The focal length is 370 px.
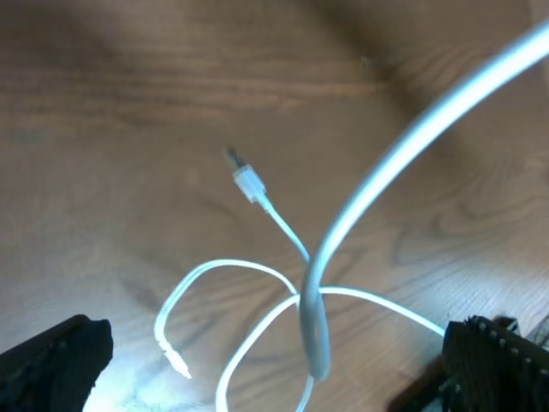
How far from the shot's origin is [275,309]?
37.5 cm

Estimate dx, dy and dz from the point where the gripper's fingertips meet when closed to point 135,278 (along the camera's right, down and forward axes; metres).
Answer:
(-0.115, 0.026, 0.212)

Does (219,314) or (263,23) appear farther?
(263,23)

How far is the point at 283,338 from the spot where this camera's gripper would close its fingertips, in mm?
299

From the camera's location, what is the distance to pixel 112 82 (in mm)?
311

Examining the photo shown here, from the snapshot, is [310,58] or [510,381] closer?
[510,381]

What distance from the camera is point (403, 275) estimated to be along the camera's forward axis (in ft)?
1.570

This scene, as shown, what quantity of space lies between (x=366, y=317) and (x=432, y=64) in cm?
38.6

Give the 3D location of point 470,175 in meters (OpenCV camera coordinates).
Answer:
(0.310, -0.048, 0.579)

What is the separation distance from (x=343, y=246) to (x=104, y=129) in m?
0.274

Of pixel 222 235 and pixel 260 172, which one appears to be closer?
pixel 222 235

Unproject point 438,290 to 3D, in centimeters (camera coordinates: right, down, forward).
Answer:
(23.0, 11.8, 51.4)

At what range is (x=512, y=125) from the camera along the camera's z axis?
665 millimetres

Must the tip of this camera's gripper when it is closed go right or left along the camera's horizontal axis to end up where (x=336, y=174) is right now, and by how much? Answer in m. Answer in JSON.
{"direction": "right", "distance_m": 0.072}

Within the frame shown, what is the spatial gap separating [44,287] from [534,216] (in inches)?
30.38

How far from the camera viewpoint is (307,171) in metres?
0.410

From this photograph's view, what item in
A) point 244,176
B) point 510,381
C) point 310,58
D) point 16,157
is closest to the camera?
point 510,381

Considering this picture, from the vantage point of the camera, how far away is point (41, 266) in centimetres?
27.4

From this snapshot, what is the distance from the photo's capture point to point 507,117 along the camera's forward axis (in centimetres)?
65.5

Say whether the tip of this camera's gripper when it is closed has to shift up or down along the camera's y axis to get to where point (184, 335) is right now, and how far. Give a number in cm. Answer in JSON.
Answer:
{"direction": "down", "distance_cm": 8.0}

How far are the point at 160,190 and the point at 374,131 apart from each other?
11.13 inches

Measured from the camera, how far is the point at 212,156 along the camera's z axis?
35.3 centimetres

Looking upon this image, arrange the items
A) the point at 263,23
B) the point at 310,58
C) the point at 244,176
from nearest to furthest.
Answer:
the point at 244,176, the point at 263,23, the point at 310,58

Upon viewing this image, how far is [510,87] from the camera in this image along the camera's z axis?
67.1 centimetres

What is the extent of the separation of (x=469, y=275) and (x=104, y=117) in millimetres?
532

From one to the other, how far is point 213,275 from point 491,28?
2.190 ft

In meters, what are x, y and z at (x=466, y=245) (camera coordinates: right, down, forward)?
(0.292, 0.060, 0.558)
